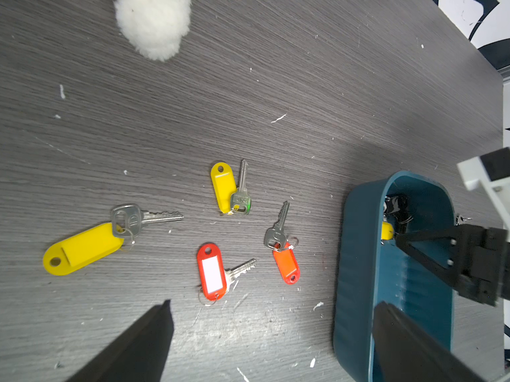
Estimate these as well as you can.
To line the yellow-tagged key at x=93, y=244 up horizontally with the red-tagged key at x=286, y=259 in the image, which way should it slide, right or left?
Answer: right
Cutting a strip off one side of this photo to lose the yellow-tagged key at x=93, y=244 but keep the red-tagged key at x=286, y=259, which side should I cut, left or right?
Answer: left
